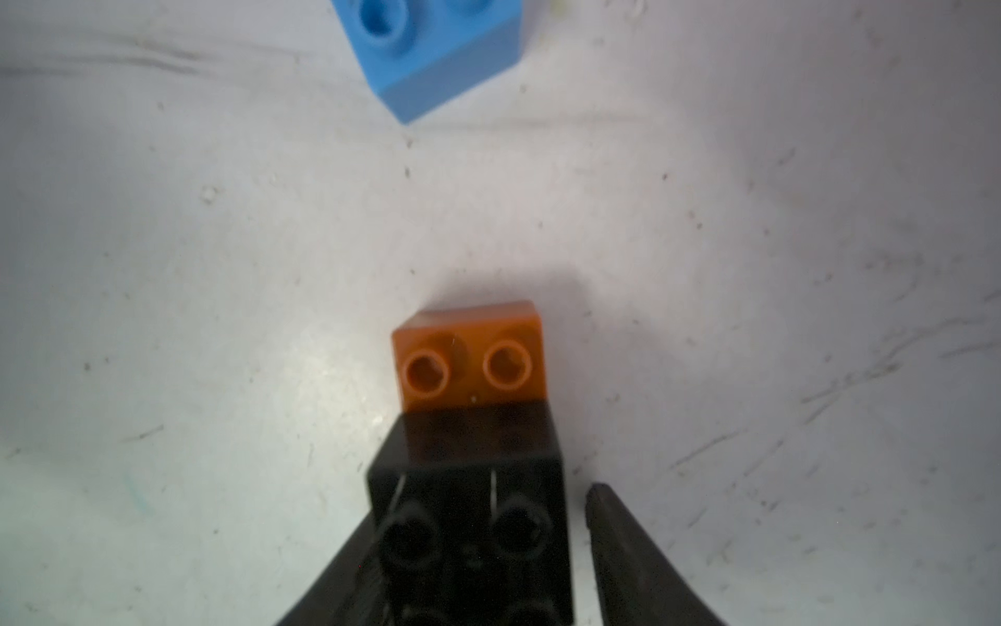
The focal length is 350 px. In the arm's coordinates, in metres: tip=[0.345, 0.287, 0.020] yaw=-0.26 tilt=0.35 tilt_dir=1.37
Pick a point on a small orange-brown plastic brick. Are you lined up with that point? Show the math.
Small orange-brown plastic brick: pixel (467, 355)
Going straight down, the gripper lands at: (496, 496)
Error right in the picture ≈ -0.006 m
Error up in the picture ≈ 0.044 m
Picture right, in the arm's axes = (cos(yaw), sin(yaw)) = (cos(-0.26), sin(-0.26)) = (0.966, -0.257)
Picture up, in the arm's axes = (-sin(yaw), cos(yaw)) = (0.257, 0.966)
Move = error right × picture right + error up × picture up = -0.006 × (0.966, -0.257) + 0.044 × (0.257, 0.966) = (0.006, 0.044) m
Target = tip + move = (0.345, 0.287) + (0.006, 0.044) = (0.351, 0.331) m
Distance to move = √(0.006² + 0.044²) = 0.044 m
Lined up (within 0.02 m)? 0.044 ≥ 0.02, so no
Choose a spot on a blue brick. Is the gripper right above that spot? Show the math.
Blue brick: pixel (429, 46)
Going straight down, the gripper lands at: (496, 496)
Error right in the picture ≈ -0.014 m
Error up in the picture ≈ 0.098 m
Picture right, in the arm's axes = (cos(yaw), sin(yaw)) = (cos(-0.26), sin(-0.26)) = (0.966, -0.257)
Picture up, in the arm's axes = (-sin(yaw), cos(yaw)) = (0.257, 0.966)
Move = error right × picture right + error up × picture up = -0.014 × (0.966, -0.257) + 0.098 × (0.257, 0.966) = (0.012, 0.098) m
Target = tip + move = (0.345, 0.287) + (0.012, 0.098) = (0.357, 0.385) m
Distance to move = √(0.012² + 0.098²) = 0.099 m
Lined up (within 0.02 m)? 0.099 ≥ 0.02, so no
